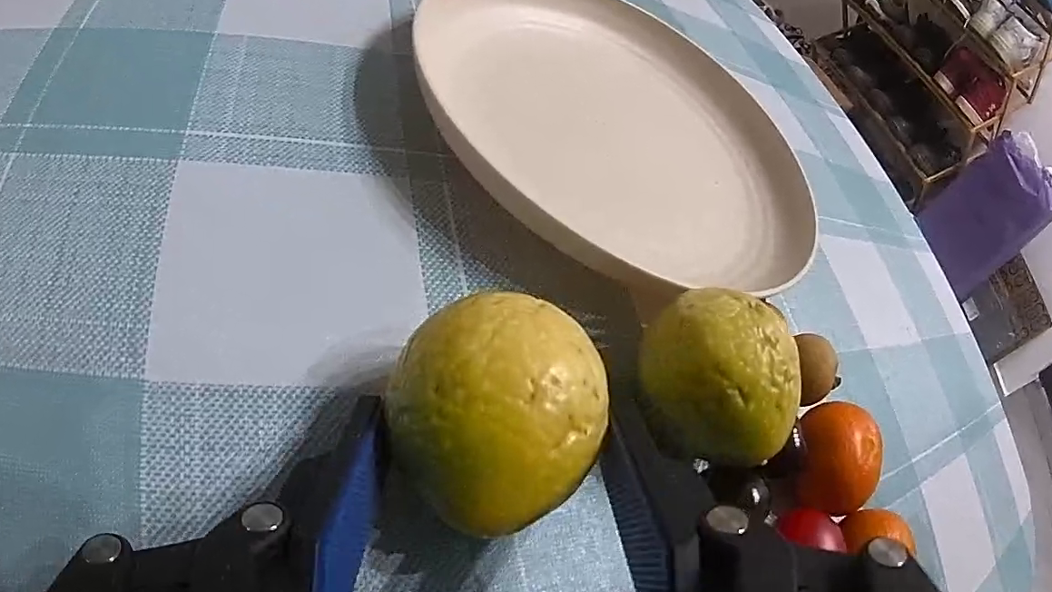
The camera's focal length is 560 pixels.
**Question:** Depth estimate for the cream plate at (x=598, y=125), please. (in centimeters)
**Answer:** 23.7 cm

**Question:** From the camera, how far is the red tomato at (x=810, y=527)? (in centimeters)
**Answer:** 13.3 cm

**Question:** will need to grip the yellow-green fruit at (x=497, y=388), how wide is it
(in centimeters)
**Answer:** 4.6 cm

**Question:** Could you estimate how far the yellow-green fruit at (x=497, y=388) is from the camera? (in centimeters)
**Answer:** 10.3 cm

